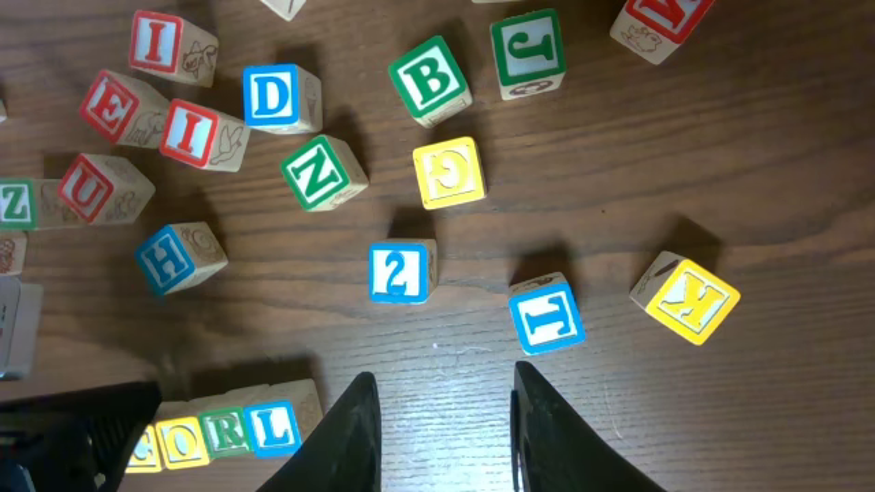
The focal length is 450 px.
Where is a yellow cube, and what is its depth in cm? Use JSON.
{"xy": [181, 436], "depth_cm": 25.2}
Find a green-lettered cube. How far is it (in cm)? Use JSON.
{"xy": [427, 75], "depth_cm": 20.9}
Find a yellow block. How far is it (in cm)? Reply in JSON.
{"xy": [447, 159], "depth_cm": 21.1}
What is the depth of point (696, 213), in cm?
22.3
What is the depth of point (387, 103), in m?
0.244
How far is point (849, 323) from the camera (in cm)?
21.6
